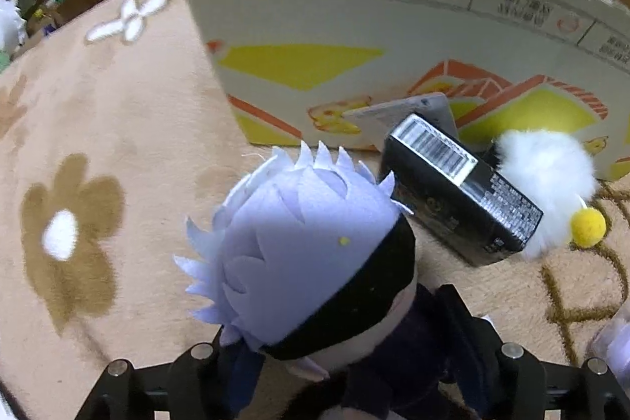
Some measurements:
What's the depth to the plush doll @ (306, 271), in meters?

0.071 m

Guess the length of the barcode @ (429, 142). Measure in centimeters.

2.8 cm

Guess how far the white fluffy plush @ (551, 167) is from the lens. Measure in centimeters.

9.8 cm

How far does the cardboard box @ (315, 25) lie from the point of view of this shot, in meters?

0.076 m

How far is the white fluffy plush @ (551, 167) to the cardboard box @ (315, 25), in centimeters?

9.4 cm

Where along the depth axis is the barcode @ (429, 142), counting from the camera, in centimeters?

10.0 cm

